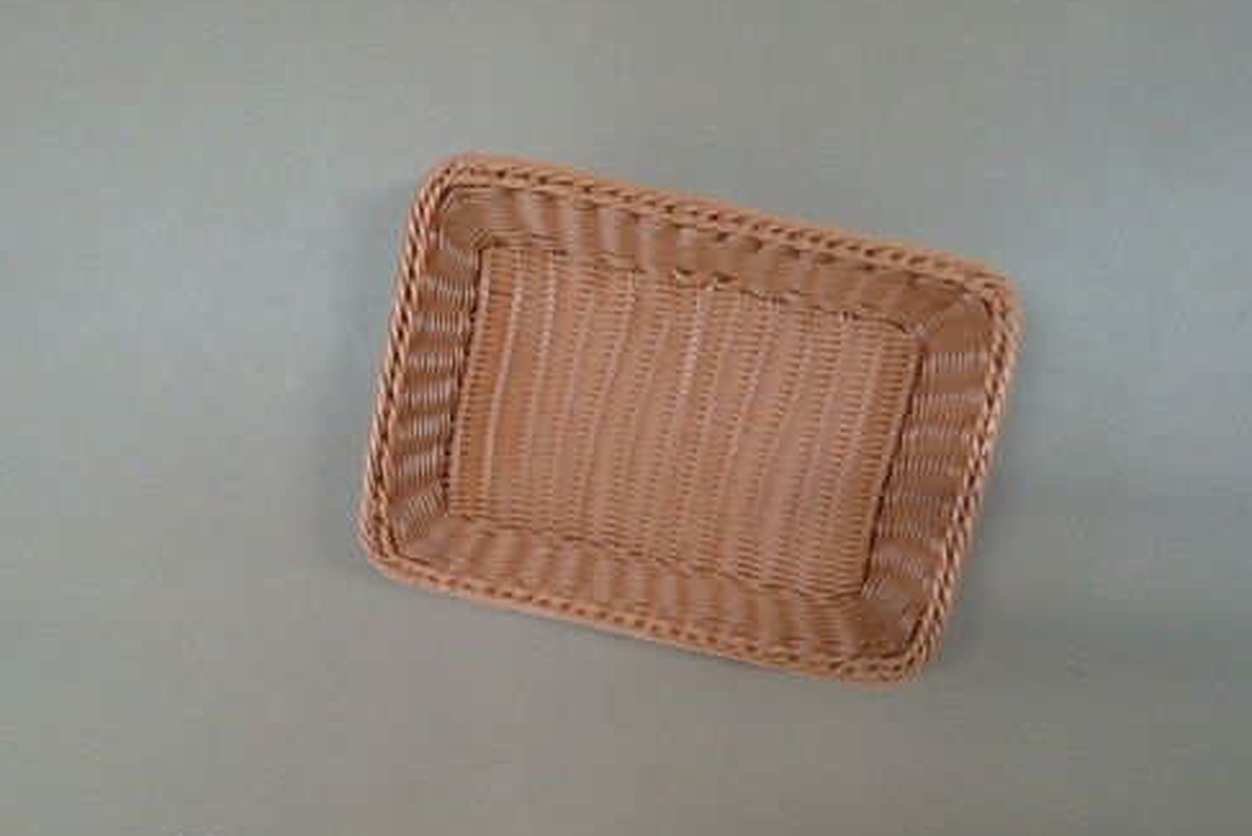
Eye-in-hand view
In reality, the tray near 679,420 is 34.2 centimetres wide.
